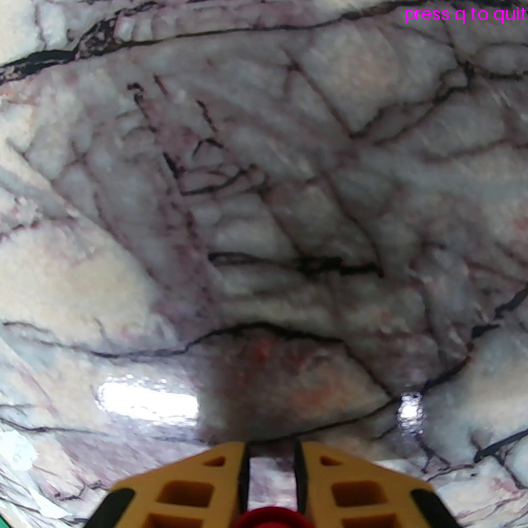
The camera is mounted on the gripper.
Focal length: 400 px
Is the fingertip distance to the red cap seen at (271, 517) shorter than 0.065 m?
Yes.
